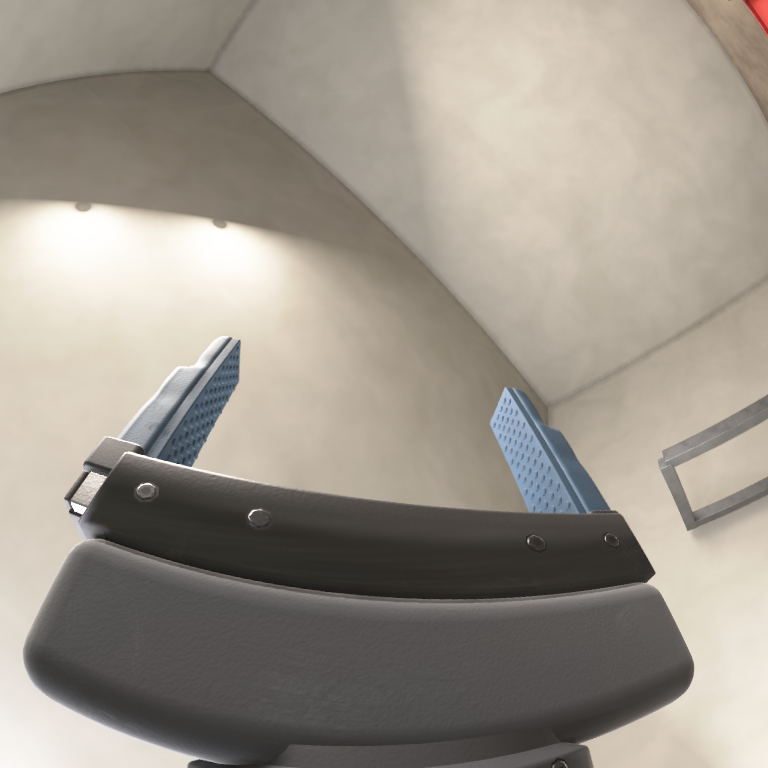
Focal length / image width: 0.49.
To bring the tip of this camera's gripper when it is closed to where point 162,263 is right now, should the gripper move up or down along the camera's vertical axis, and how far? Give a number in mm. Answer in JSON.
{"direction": "up", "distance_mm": 428}

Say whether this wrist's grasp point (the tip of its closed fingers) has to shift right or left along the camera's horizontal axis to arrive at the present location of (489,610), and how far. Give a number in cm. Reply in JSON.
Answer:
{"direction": "right", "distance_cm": 2.0}

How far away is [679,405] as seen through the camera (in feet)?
5.857

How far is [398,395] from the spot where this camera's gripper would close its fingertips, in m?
1.511

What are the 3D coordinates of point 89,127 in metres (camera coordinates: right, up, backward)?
(-1.377, 1.199, -1.064)

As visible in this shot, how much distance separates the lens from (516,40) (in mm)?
1420

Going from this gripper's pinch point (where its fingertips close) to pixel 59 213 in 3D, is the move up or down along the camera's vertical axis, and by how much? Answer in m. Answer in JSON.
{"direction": "up", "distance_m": 0.604}

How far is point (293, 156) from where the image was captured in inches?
81.99

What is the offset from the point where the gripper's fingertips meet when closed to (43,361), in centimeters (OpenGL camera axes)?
(-92.0, 6.1, -56.5)

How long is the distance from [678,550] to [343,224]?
248.6 centimetres

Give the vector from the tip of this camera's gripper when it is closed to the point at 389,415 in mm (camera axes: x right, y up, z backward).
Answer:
(27, -132, -1408)

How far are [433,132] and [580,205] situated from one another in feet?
3.349

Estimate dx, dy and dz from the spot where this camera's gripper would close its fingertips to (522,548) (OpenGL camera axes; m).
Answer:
(0.030, -0.030, 0.091)

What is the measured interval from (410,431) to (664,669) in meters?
1.575

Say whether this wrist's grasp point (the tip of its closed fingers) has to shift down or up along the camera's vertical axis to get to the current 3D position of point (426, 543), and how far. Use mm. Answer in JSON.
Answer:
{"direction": "down", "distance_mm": 27}

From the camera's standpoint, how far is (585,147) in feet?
5.561

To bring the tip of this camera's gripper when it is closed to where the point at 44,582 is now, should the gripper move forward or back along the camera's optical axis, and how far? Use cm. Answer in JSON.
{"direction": "forward", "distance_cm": 35.8}

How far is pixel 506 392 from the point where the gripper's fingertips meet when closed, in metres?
0.056

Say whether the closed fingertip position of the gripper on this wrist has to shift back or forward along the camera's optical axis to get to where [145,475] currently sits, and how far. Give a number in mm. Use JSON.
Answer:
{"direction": "back", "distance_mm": 97}

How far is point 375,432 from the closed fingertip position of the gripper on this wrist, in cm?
132.2
